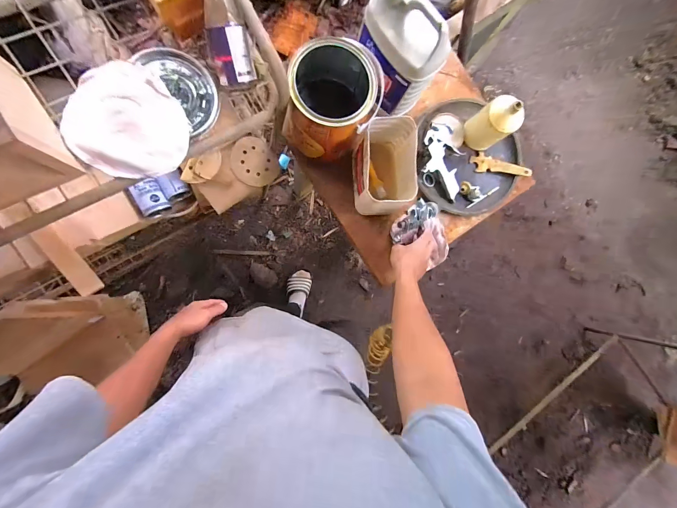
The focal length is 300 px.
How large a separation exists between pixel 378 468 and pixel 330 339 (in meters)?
0.374

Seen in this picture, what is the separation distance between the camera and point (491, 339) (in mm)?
1682

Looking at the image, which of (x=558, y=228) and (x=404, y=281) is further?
(x=558, y=228)

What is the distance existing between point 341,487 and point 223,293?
4.192ft

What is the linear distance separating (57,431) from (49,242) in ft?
1.644

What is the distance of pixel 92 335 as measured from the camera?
114.2cm

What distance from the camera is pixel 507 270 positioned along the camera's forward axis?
5.322ft

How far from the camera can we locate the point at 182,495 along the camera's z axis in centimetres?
19.2

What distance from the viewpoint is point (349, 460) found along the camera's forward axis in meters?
0.267

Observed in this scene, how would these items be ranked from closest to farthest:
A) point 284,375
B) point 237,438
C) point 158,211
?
point 237,438
point 284,375
point 158,211

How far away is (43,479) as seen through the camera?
213 mm

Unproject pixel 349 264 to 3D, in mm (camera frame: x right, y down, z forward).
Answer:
(59, 56, 1546)

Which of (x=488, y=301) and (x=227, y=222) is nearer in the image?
(x=227, y=222)

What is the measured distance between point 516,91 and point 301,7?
1.340 meters

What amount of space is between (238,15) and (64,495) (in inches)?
24.56

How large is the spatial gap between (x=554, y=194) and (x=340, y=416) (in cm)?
187.6

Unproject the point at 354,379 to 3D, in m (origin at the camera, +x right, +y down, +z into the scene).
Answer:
(0.033, 0.254, 0.598)

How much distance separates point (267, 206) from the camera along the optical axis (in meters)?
1.472

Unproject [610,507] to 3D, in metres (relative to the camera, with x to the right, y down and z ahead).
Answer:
(1.548, 1.445, 1.684)

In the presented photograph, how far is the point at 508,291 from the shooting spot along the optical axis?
64.68 inches

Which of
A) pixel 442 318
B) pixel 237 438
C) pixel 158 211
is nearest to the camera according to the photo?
pixel 237 438

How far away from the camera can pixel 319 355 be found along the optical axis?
0.504 metres

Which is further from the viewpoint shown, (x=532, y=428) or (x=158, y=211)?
(x=532, y=428)
